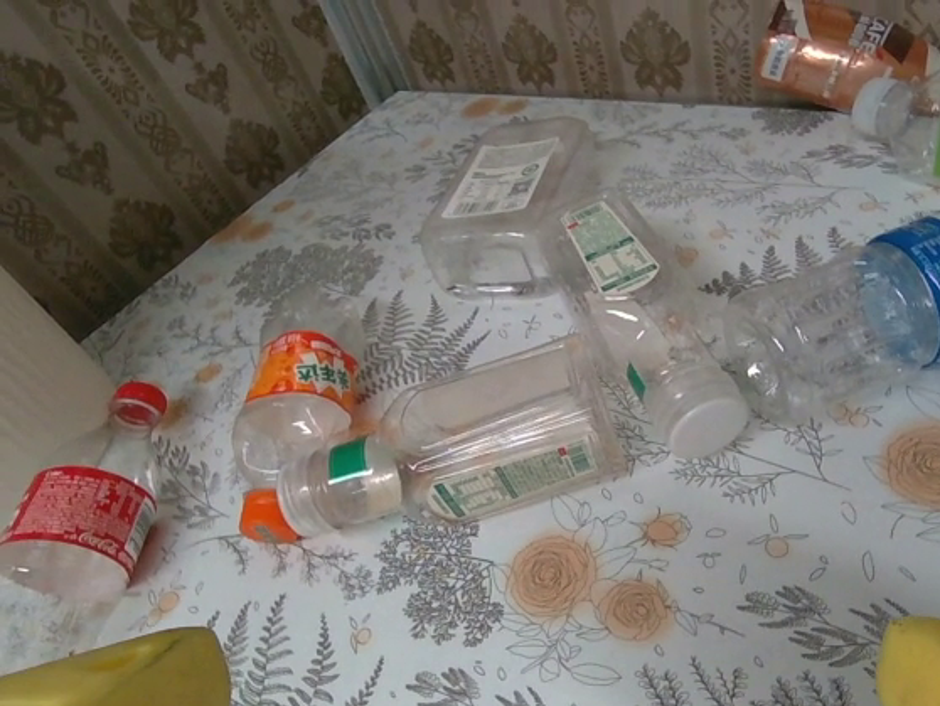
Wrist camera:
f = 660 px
Query: Suppose the planner flips the frame vertically. Which side, left or right, holds the orange-label bottle located at <302, 379>?
A: left
B: right
Result: A
Query: Once the picture is given a quarter turn to the right, is the orange-label bottle located at <302, 379> positioned higher or lower than the red-label bottle located at <76, 523>?
A: lower
B: higher
Result: A
Query: Which side of the image centre has room free of the red-label bottle located at <76, 523>, right or left?
A: left
B: right
Result: B
